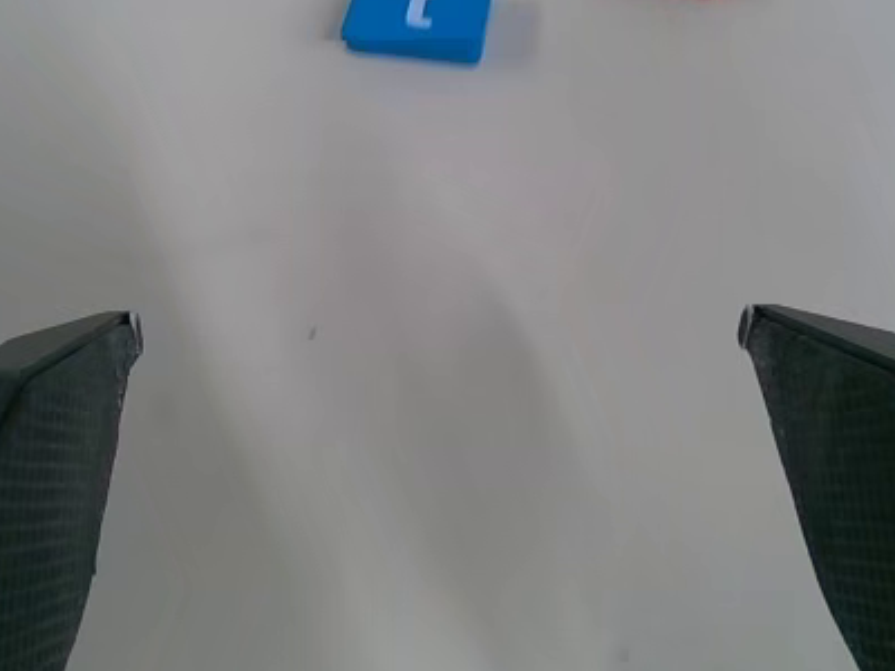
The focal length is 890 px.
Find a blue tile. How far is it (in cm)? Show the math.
Pixel: (417, 10)
Endpoints: (352, 1), (488, 16)
Size in the image = √((488 − 352)² + (16 − 1)²) = 137 px
Real size ≈ 3.2 cm
Distance = focal length × real size ÷ size in the image = 890 × 3.2 ÷ 137 = 20.8 cm
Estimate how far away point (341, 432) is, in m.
0.16
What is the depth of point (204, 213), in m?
0.19
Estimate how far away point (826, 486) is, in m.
0.09
